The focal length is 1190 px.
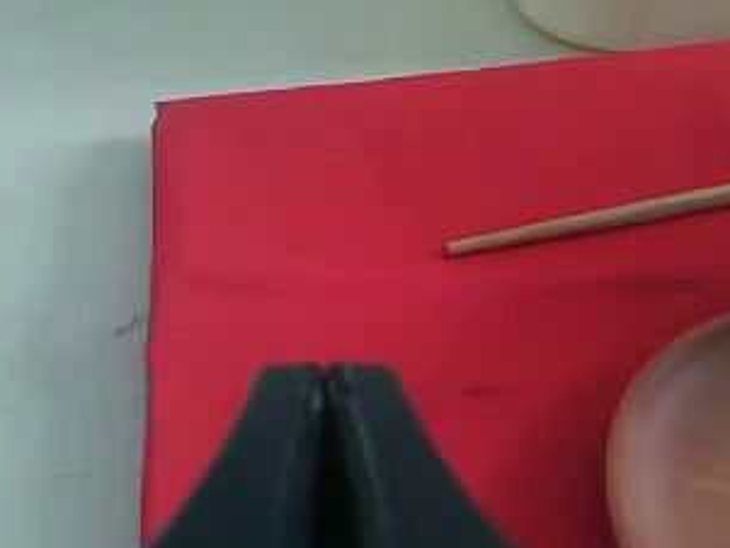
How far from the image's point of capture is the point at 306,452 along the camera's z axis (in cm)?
9.8

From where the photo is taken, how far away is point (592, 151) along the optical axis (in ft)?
1.356

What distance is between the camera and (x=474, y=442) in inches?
12.54

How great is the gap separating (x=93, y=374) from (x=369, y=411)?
257mm

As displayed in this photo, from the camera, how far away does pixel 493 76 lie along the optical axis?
1.452 feet

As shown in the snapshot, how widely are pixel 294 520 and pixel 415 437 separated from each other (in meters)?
0.017

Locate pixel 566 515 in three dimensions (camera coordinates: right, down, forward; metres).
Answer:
(0.049, 0.058, 0.303)

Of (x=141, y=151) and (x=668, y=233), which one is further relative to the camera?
(x=141, y=151)

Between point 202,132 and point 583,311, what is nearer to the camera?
point 583,311

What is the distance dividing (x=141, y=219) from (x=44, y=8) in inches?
6.58

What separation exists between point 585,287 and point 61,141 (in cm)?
20.1

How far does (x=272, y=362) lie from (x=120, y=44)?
0.215 metres

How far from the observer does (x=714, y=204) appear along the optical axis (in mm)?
395

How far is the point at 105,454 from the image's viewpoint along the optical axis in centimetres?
32.7

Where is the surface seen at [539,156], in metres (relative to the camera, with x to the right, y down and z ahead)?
(0.060, -0.040, 0.410)

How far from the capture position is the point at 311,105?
428 mm

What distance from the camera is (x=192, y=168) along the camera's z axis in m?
0.402

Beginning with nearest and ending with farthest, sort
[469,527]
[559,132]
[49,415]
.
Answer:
[469,527] → [49,415] → [559,132]

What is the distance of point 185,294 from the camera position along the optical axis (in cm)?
35.6

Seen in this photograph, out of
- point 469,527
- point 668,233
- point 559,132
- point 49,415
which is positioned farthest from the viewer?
point 559,132

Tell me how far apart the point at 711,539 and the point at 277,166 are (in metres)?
0.185

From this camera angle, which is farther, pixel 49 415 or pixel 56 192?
pixel 56 192

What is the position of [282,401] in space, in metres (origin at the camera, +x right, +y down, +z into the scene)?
(-0.007, 0.011, 0.107)
